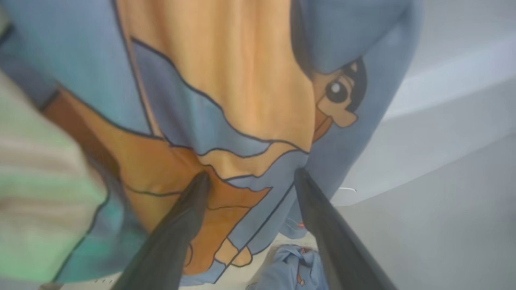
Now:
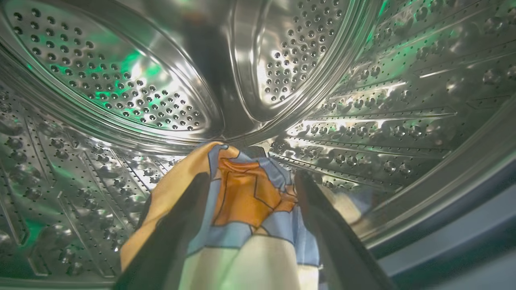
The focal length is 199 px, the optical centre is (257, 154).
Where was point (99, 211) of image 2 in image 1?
out of view
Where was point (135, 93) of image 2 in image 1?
out of view
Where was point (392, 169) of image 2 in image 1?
out of view
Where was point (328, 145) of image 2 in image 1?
out of view
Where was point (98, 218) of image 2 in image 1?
out of view
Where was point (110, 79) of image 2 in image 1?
out of view
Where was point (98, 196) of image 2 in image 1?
out of view
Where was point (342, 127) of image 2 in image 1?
out of view
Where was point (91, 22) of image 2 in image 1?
out of view
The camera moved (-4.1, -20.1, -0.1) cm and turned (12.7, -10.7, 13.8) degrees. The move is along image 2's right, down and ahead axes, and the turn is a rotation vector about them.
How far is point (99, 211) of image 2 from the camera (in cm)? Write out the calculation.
Match in image 1: out of view, so can't triangulate
Estimated depth ≈ 24.5 cm
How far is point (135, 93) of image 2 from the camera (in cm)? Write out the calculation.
Match in image 1: out of view, so can't triangulate
Estimated depth ≈ 31.4 cm
